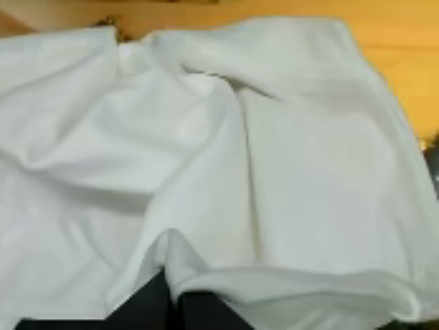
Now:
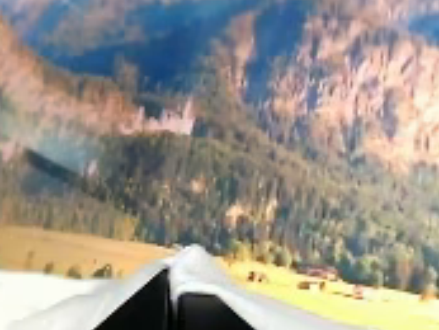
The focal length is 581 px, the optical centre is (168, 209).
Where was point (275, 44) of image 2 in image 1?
out of view
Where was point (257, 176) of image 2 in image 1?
out of view
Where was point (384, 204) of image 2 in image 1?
out of view
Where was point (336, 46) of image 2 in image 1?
out of view
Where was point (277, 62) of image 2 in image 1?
out of view
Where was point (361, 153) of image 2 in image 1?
out of view
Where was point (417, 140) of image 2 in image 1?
out of view
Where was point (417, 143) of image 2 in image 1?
out of view
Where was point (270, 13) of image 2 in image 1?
out of view
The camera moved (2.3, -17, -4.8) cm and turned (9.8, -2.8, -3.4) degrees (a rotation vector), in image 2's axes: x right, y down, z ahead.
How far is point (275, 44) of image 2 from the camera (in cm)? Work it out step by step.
Same point in image 1: out of view, so can't triangulate
Estimated depth ≈ 46.8 cm
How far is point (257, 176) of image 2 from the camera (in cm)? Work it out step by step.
Same point in image 1: out of view, so can't triangulate
Estimated depth ≈ 44.0 cm
